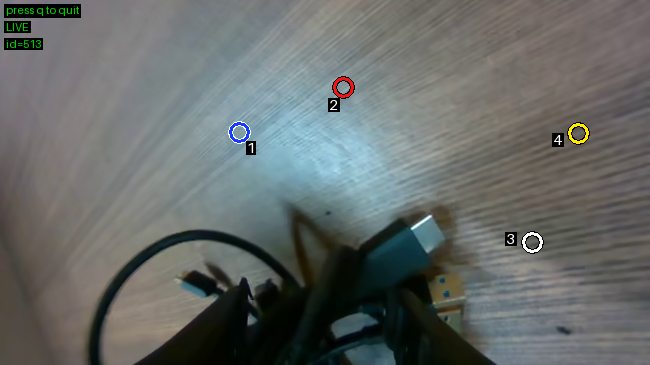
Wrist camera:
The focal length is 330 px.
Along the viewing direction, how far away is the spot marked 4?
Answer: 10.4cm
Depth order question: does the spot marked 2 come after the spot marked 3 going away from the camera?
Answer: yes
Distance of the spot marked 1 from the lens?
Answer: 19.1cm
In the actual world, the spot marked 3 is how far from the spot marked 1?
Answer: 15.3cm
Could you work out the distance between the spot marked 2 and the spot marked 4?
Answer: 8.8cm
